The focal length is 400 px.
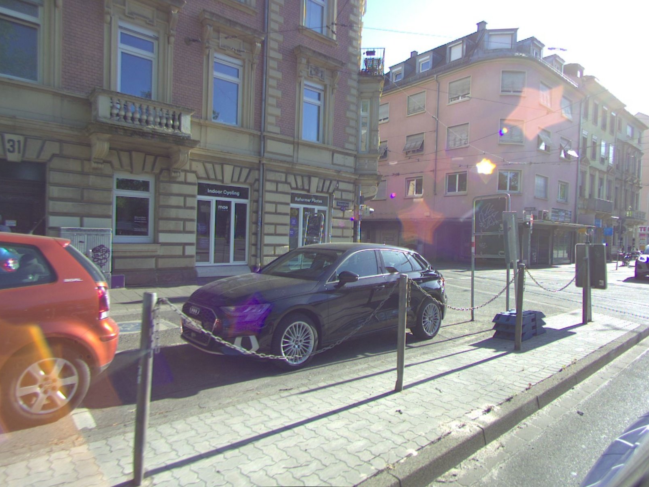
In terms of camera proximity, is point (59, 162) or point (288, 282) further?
point (59, 162)

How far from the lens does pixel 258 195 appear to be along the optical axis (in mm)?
13341

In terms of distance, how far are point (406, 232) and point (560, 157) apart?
12.1 m

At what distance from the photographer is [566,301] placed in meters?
10.1

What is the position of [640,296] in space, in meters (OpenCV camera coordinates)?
(8.67, 1.38, 11.51)

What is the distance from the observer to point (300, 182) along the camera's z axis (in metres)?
14.3

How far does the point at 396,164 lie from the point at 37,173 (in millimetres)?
26323

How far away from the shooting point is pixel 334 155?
15.4m

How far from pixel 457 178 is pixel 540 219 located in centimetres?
665

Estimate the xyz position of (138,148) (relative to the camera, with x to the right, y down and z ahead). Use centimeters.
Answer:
(-513, -251, 1084)

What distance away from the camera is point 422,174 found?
30.4m

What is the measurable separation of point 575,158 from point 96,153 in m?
33.8

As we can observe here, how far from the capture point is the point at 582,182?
33.0 metres

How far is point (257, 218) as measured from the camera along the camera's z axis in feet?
44.0

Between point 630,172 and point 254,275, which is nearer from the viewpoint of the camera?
point 254,275

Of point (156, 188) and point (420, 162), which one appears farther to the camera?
point (420, 162)

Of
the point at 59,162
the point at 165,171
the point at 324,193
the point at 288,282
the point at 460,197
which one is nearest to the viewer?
the point at 288,282

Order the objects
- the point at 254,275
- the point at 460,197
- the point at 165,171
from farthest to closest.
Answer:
the point at 460,197
the point at 165,171
the point at 254,275

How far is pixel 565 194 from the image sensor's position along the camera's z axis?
104ft

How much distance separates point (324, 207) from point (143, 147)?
679 cm

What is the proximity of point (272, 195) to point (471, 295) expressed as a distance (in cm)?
689

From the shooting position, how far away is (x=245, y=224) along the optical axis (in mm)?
13353

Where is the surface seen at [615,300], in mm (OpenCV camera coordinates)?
(7393, 1379, 10620)
